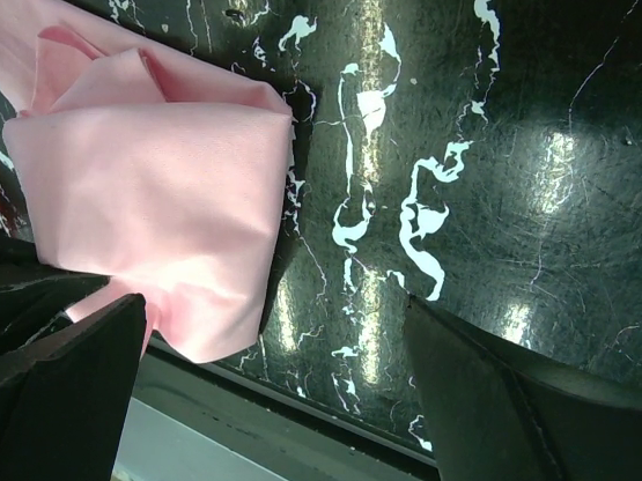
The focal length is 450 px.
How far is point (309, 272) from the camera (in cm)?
29.2
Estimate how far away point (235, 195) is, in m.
0.24
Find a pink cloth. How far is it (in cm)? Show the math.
Pixel: (149, 150)
Edges: (65, 267), (145, 39)
Size in the image = sqrt((145 - 65)^2 + (267 - 39)^2) = 242 px
True size: about 13.3 cm
Distance from the camera = focal length * true size / size in the image = 450 * 13.3 / 242 = 24.7 cm
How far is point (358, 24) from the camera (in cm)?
19.0
